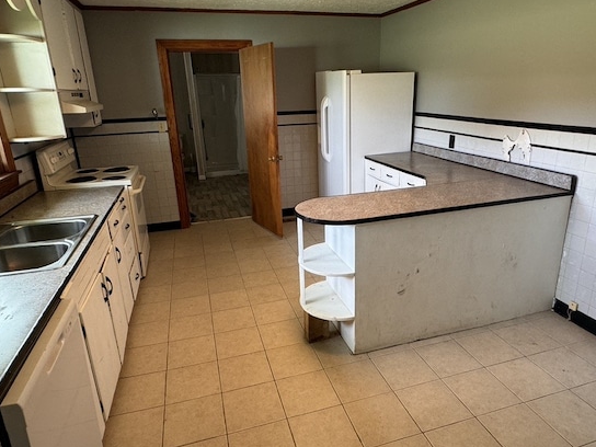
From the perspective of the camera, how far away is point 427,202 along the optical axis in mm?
2423

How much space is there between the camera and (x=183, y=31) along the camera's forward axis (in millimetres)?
4187

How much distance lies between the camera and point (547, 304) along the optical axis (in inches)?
110

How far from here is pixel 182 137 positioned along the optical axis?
7.30 m

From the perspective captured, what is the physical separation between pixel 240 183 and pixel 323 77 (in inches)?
113

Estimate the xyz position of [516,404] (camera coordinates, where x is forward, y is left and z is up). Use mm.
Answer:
(2005, -1099, -911)

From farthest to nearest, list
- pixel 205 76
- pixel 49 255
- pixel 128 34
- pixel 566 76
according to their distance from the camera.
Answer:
pixel 205 76, pixel 128 34, pixel 566 76, pixel 49 255

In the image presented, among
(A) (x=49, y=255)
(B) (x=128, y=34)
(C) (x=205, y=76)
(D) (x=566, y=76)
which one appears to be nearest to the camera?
(A) (x=49, y=255)

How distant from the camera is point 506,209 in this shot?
2.47 meters

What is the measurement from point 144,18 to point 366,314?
11.8ft

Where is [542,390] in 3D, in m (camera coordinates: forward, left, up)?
(2.08, -1.28, -0.88)

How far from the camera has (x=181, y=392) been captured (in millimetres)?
2215

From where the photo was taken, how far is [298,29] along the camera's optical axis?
14.7ft

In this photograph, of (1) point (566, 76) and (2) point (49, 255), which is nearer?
(2) point (49, 255)

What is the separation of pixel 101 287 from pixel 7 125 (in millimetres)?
1403

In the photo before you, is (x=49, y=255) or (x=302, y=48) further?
(x=302, y=48)

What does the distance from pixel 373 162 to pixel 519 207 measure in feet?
5.53

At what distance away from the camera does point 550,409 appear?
196 centimetres

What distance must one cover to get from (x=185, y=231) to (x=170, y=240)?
11.1 inches

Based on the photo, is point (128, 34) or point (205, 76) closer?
point (128, 34)

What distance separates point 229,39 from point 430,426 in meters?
3.98

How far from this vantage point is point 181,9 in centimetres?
405

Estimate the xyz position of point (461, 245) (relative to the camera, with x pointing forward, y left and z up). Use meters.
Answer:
(2.45, -1.00, -0.14)
